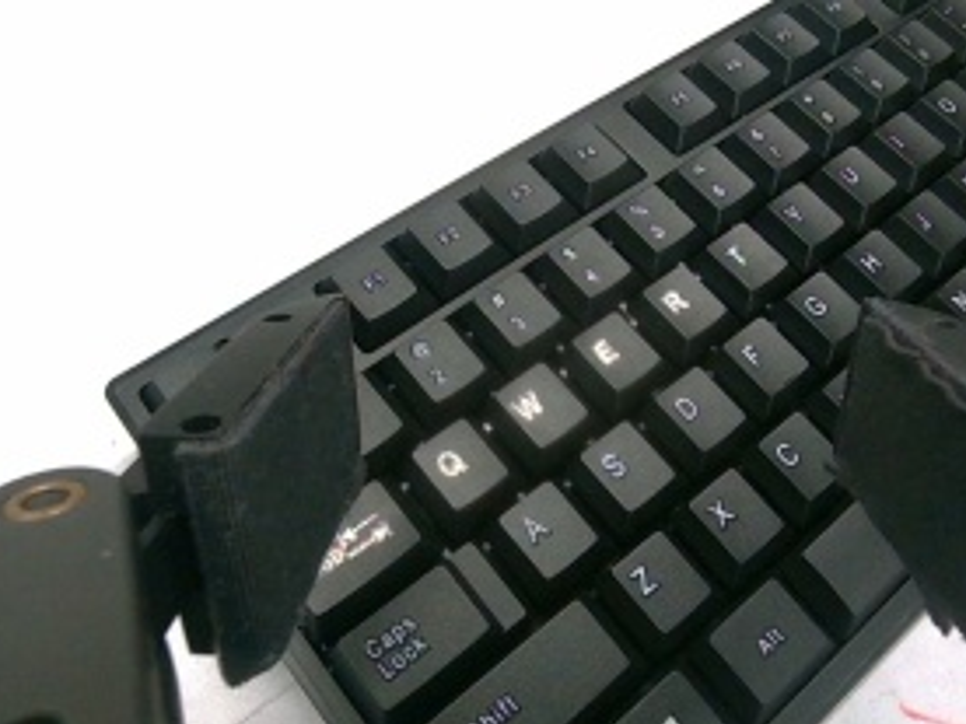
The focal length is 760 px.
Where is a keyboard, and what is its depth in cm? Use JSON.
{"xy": [614, 596], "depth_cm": 13.1}
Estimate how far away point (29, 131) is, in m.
0.185
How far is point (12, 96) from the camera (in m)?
0.189
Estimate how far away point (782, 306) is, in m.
0.158
